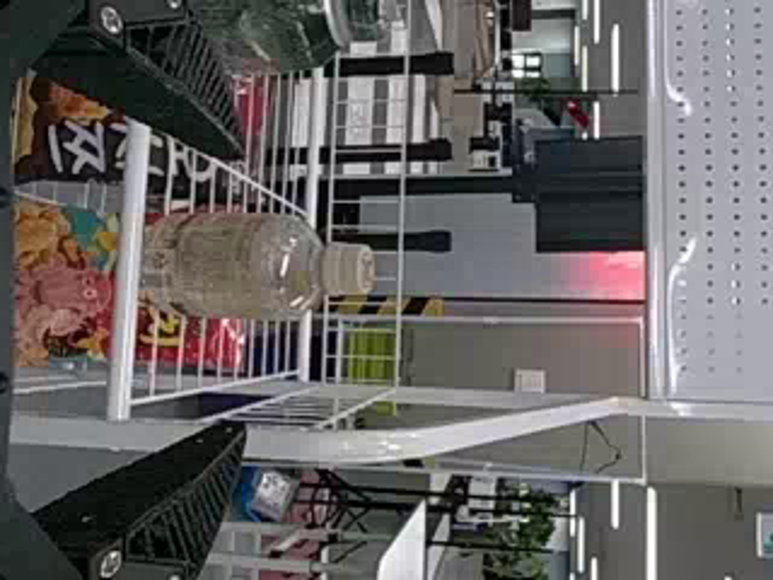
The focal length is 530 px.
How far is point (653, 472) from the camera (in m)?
2.035
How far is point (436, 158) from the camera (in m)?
1.782
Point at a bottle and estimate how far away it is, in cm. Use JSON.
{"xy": [233, 264], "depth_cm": 28.7}
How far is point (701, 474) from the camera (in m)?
2.006
